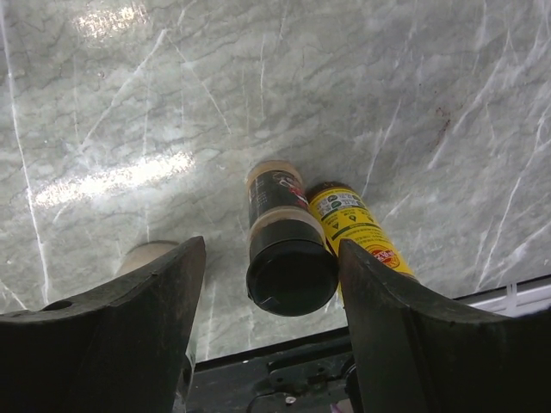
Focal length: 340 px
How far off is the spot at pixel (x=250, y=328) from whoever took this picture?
Approximately 30.0 cm
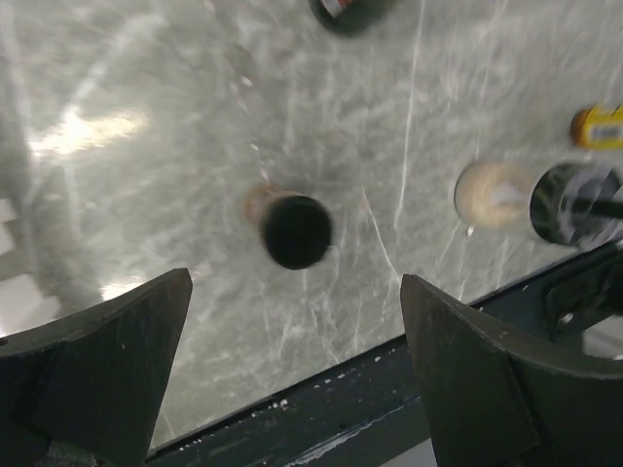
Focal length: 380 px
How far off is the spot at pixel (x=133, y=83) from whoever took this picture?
Approximately 26.1 cm
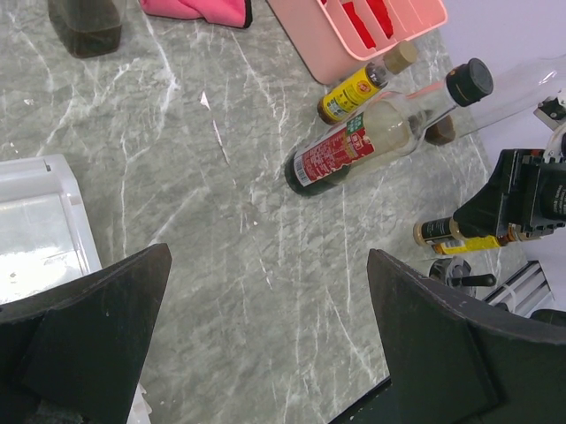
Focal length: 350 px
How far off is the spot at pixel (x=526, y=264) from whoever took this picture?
Approximately 72.7 cm
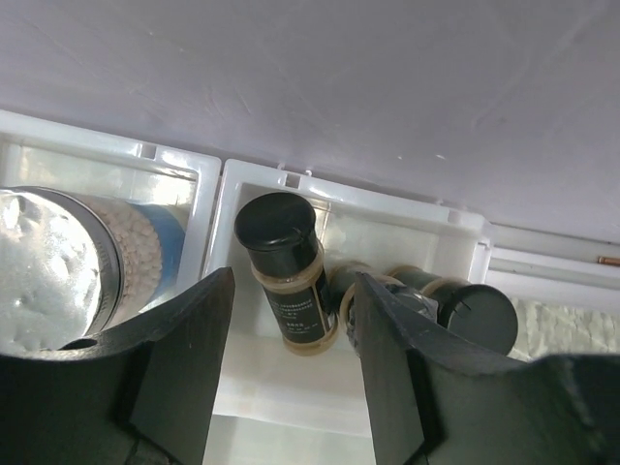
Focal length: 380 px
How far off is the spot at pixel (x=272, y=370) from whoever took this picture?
Approximately 21.4 cm
